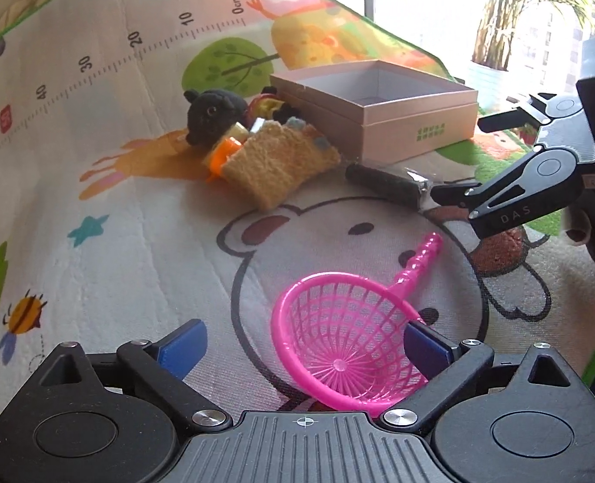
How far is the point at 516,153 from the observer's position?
34.3cm

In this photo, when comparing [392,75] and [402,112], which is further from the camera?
[392,75]

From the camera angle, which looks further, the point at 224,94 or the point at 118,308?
the point at 224,94

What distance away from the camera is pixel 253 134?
290 millimetres

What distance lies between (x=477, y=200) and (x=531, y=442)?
0.191 m

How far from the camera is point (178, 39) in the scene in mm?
470

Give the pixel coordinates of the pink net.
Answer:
(347, 349)

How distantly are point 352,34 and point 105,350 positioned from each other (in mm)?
676

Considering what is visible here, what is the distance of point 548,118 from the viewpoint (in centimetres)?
19.3

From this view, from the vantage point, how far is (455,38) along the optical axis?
1947mm

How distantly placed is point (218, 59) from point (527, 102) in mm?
485

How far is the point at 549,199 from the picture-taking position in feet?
0.498

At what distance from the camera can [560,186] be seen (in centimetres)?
14.5

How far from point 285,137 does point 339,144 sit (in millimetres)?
66

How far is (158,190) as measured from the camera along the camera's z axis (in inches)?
12.08

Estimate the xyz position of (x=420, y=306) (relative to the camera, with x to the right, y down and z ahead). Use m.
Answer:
(0.076, 0.040, 0.190)

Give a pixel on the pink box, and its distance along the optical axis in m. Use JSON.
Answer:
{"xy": [395, 105], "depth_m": 0.280}

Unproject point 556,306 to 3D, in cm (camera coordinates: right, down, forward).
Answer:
(18.0, 4.5, 17.1)

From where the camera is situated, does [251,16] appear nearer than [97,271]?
No
